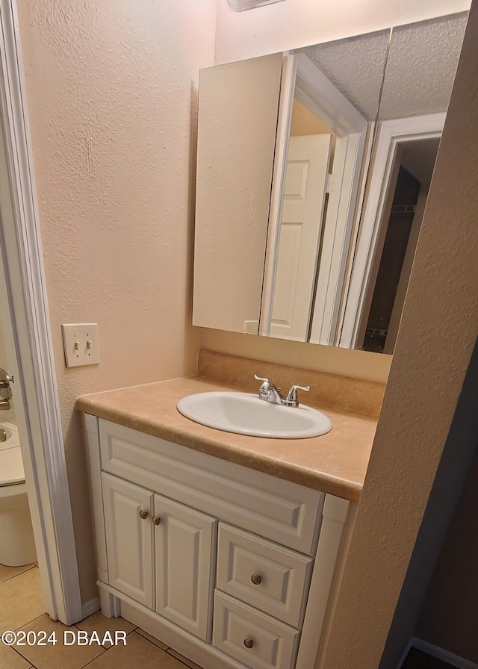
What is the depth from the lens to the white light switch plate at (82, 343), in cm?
101.1
